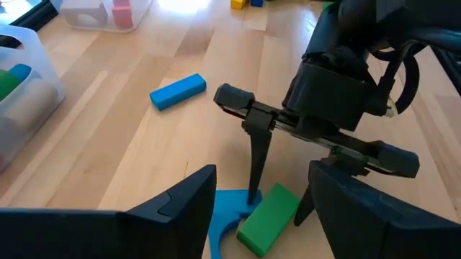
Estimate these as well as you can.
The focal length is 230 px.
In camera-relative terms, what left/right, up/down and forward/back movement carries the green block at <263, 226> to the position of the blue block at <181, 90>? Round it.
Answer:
10 cm to the left; 14 cm up; 11 cm forward
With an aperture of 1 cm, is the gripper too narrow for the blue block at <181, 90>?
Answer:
yes
